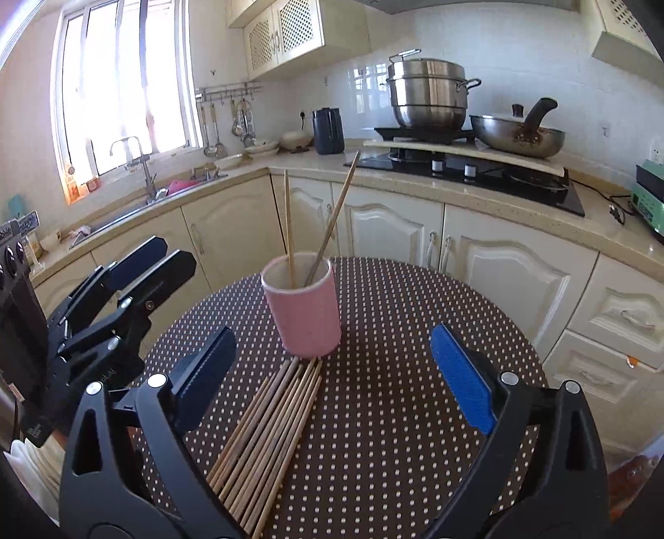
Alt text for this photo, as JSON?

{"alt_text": "Black robot grippers around a dotted round table with a pink cup and a bundle of wooden sticks in a kitchen"}

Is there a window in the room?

Yes, there is a window on the left.

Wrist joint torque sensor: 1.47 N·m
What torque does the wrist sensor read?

The wrist joint torque sensor reads 1.47 N·m.

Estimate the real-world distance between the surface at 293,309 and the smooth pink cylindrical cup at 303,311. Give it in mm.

11 mm

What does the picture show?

A kitchen with cream cabinets and a stove, where robot grippers reach around a dotted table holding a pink cup and thin wooden sticks.

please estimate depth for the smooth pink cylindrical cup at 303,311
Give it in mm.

264 mm

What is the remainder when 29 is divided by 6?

The remainder is 5.

